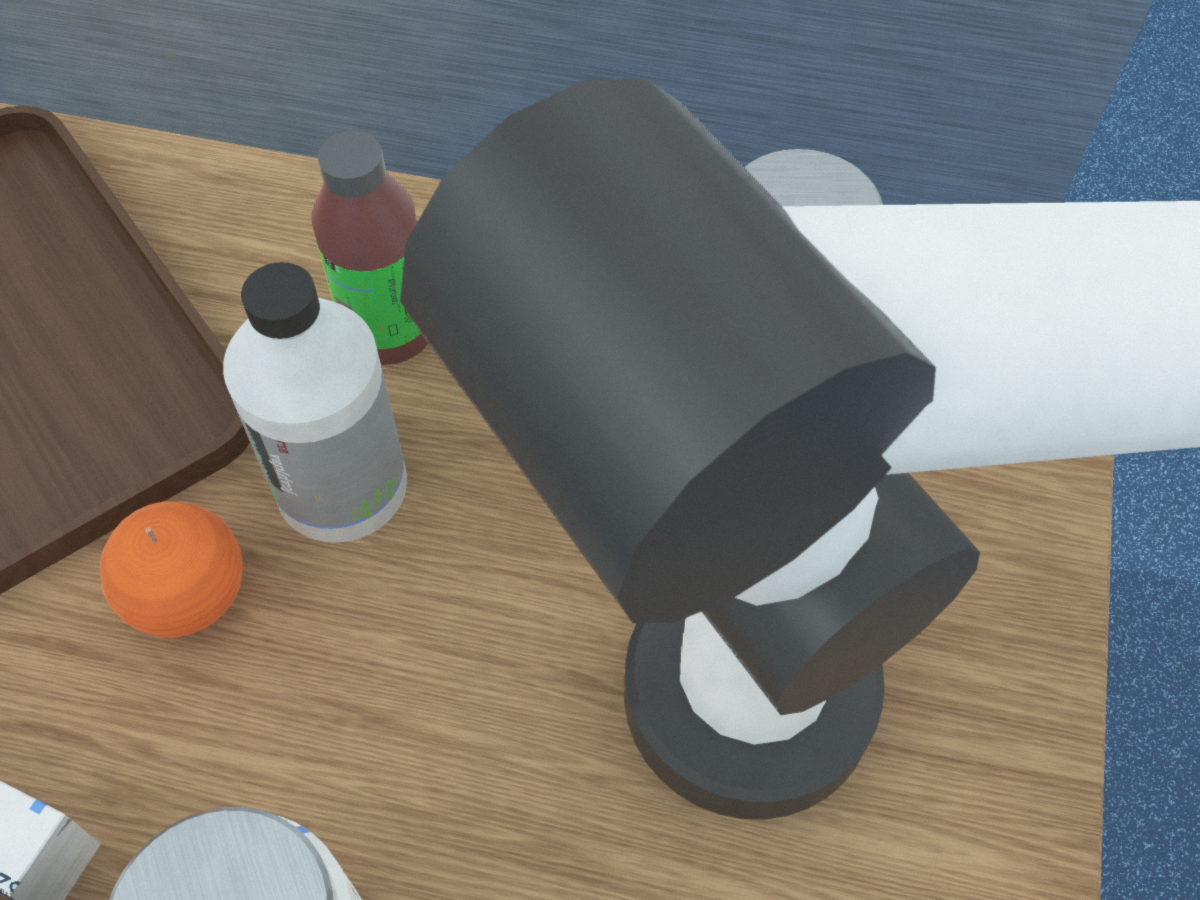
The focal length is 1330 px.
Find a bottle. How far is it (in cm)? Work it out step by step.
Pixel: (315, 407)
Edges: (245, 429), (382, 372)
Size in the image = √((382 − 245)² + (429 − 372)²) = 148 px
True size ≈ 6.5 cm
Depth = focal length × true size / size in the image = 1330 × 6.5 / 148 = 58.4 cm
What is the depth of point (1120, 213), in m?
0.343
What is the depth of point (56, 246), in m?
0.761
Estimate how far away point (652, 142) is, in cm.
29.9
